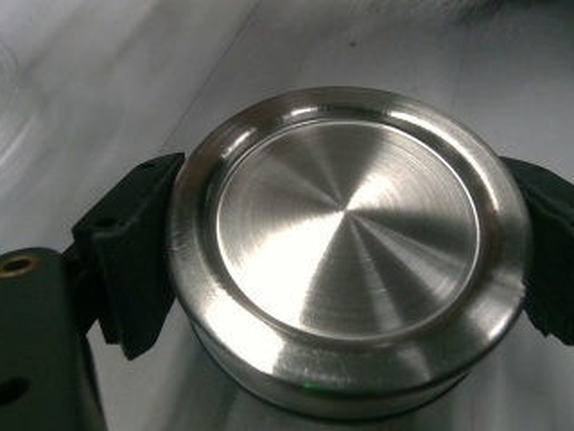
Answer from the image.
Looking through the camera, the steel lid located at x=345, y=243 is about 0.077 m away.
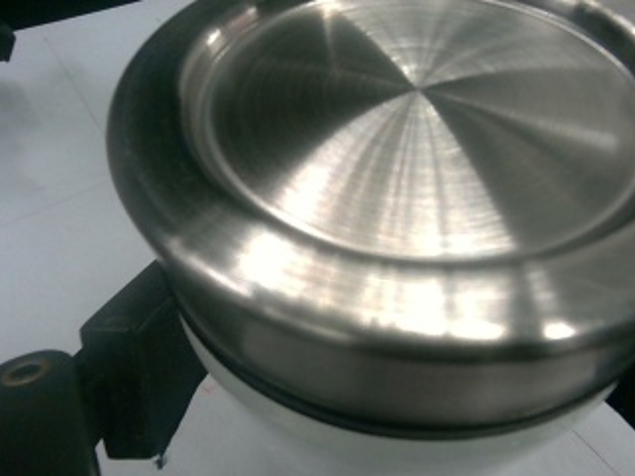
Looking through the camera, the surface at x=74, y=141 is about 0.300 m away.
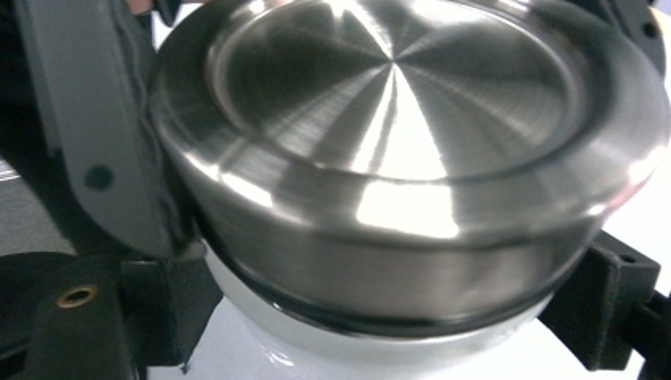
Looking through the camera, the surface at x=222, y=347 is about 0.166 m away.
